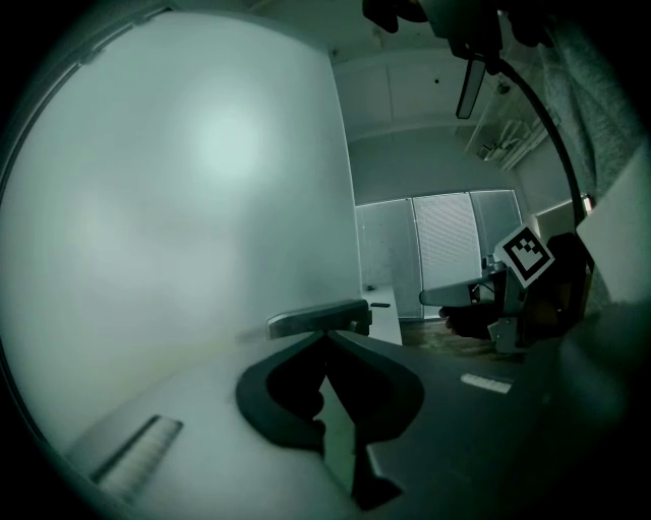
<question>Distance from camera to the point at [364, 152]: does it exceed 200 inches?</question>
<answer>No.</answer>
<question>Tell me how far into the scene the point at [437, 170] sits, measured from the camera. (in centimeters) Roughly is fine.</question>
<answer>227</answer>
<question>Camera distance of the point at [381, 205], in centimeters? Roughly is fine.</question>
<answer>272</answer>
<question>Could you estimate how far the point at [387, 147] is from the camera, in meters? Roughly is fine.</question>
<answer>2.51</answer>
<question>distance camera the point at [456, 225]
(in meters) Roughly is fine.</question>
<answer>2.31</answer>
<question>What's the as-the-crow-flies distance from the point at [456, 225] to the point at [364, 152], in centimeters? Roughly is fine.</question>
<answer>224</answer>
